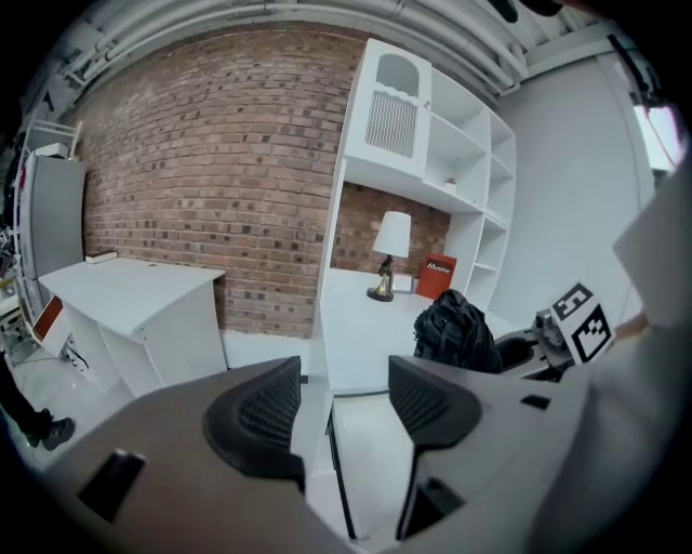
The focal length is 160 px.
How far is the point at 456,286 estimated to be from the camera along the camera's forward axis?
0.771 meters

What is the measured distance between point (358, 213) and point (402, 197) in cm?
27.7

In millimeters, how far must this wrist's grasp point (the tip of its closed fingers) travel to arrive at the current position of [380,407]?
417

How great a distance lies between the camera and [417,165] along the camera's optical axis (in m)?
0.492

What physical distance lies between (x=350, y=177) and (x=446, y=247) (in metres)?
0.661

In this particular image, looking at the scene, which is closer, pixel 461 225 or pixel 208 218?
pixel 208 218

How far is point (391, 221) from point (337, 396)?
24.69 inches

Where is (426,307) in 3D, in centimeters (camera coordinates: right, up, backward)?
(38.0, -14.9, -71.4)

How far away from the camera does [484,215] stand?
631mm

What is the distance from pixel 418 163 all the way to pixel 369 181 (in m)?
0.234

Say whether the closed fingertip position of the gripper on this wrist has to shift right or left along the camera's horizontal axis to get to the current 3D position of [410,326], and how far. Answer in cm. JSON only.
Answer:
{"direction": "right", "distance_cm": 21.4}

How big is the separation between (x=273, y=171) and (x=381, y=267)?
0.697 m

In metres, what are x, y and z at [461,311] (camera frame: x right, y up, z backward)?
(0.133, -0.040, -0.163)

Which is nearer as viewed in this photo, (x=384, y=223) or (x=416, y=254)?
(x=384, y=223)

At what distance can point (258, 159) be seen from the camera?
0.653m

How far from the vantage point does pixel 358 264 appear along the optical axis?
0.901m

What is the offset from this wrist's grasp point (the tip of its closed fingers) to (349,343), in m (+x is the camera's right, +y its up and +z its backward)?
(0.003, -0.115, -0.281)

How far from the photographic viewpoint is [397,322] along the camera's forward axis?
53.7cm

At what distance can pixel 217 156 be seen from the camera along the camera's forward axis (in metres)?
0.598

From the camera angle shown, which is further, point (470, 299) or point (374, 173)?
point (470, 299)

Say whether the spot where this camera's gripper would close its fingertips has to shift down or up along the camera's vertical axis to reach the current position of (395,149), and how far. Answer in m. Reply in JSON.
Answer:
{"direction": "up", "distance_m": 0.490}

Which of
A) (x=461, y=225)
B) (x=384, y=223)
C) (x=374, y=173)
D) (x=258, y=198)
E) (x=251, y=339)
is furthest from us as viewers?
(x=251, y=339)

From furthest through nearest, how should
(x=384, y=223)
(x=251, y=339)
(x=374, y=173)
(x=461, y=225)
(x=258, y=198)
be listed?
(x=251, y=339) → (x=461, y=225) → (x=258, y=198) → (x=384, y=223) → (x=374, y=173)

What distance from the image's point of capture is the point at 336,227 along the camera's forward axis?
2.696ft

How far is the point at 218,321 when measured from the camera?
0.841m

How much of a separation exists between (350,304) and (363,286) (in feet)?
0.773

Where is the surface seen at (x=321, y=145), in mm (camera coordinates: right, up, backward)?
(-118, 653, -689)
